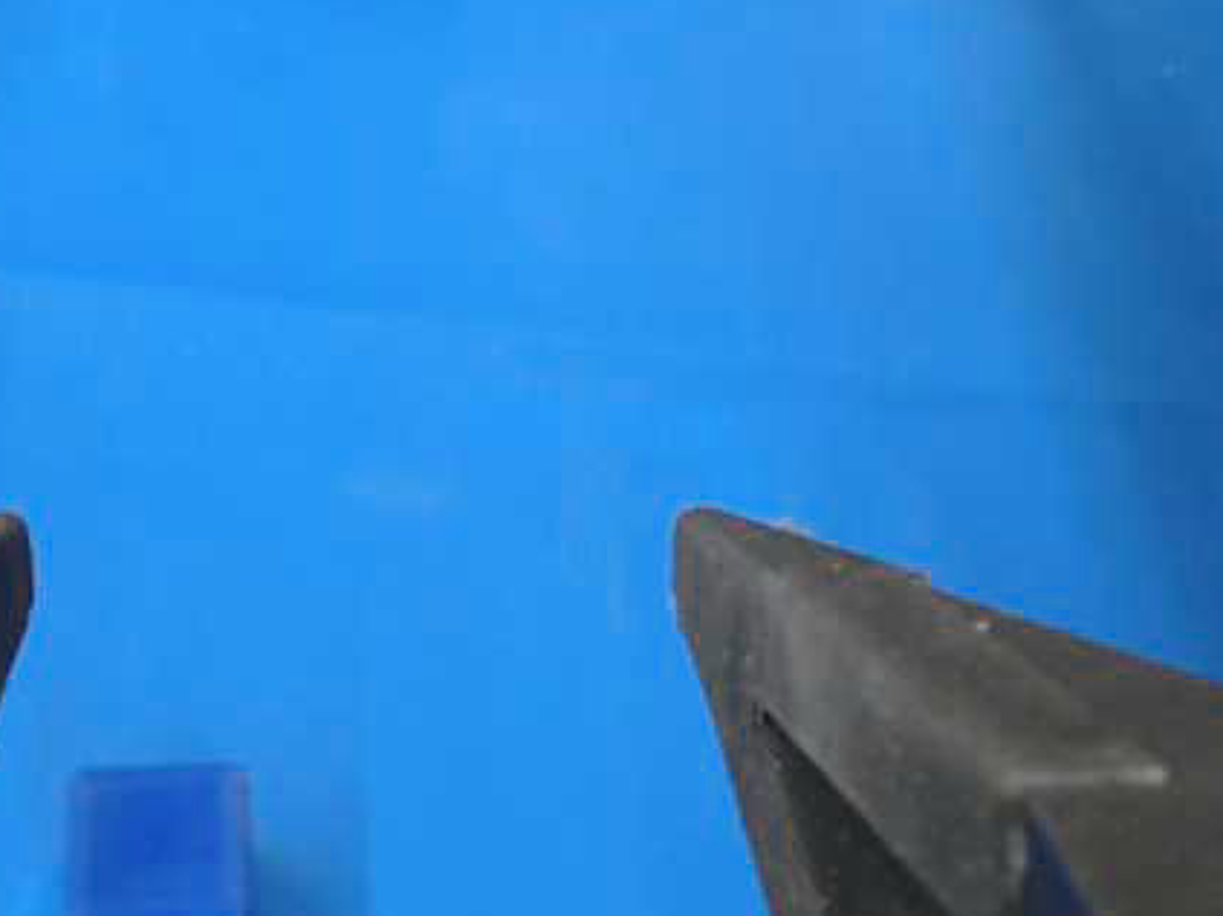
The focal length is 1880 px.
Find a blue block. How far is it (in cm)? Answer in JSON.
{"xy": [160, 865], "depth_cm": 39.8}
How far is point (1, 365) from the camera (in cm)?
52.4
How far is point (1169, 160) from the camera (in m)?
0.64
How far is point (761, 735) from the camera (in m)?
0.15
